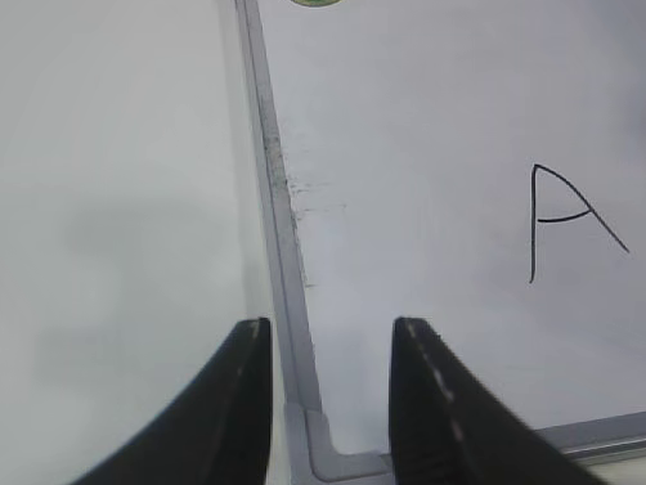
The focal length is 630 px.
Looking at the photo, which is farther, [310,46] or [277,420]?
[310,46]

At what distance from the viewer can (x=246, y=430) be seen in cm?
9.2

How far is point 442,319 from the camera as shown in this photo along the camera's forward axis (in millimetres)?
347

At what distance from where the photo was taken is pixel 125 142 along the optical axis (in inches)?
16.87

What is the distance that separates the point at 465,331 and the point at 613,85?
232 millimetres

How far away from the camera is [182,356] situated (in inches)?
13.33

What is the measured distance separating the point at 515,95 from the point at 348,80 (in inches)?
4.70

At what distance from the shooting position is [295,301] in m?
0.354

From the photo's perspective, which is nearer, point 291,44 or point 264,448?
point 264,448

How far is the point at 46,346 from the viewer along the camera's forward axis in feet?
1.128

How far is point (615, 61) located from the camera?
1.523ft

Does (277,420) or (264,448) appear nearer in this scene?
(264,448)

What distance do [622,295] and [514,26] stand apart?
24.1 centimetres

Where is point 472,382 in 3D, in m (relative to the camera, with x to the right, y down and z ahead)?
(0.021, 0.020, 0.092)

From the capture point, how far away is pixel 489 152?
0.415 m

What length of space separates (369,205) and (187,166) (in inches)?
4.89

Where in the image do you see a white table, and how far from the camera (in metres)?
(76, 166), 0.416 metres

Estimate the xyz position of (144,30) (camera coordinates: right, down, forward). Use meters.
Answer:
(-0.142, -0.170, 0.497)
